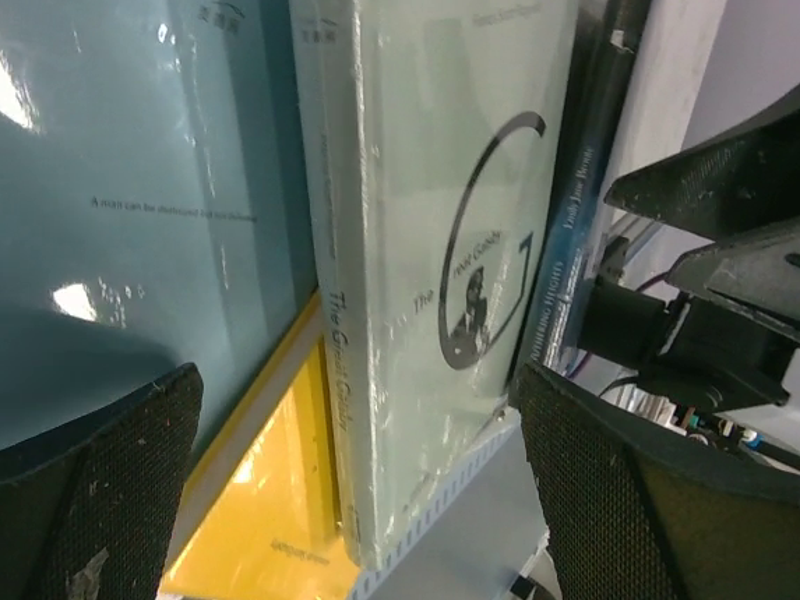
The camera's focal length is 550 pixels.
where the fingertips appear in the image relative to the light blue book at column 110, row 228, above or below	below
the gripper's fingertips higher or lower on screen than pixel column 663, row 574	higher
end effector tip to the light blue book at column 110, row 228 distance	71 mm
